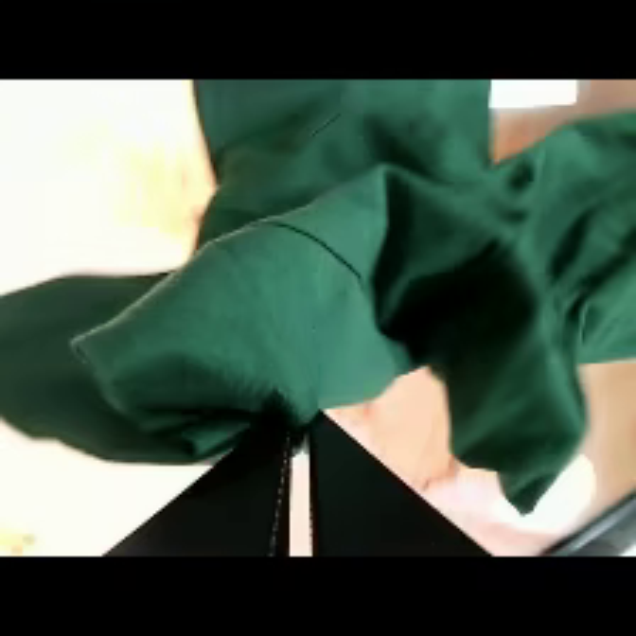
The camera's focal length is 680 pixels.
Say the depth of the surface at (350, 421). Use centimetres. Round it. 38 centimetres or so.
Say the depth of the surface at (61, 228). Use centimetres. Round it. 26 centimetres or so.
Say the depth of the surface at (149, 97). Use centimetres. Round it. 27 centimetres or so.
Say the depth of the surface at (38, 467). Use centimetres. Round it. 28 centimetres or so.
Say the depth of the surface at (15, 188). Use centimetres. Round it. 25 centimetres or so.
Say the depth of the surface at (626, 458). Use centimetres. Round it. 58 centimetres or so.
